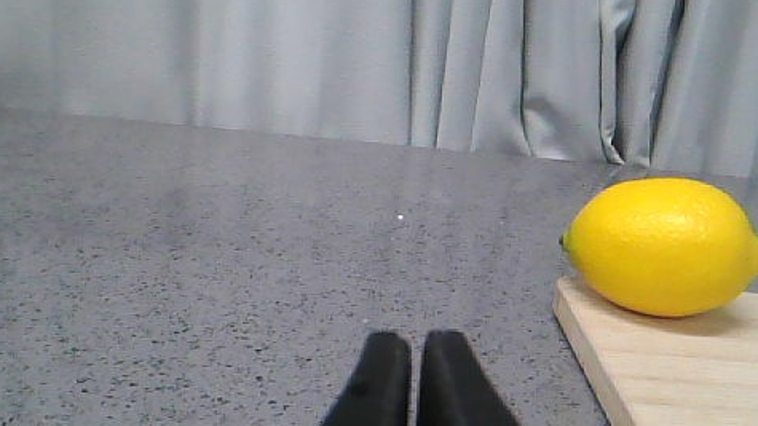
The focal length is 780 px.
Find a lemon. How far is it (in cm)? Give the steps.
Position in the image: (663, 244)
Endpoints: (605, 295), (729, 195)
Size in pixels = √((729 - 605)² + (295 - 195)²) = 159 px
Actual size ≈ 7.4 cm
Distance from the camera = focal length · actual size / size in pixels = 780 · 7.4 / 159 = 36.3 cm
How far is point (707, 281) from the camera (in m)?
0.355
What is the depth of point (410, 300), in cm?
41.3
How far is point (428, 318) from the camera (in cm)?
39.5
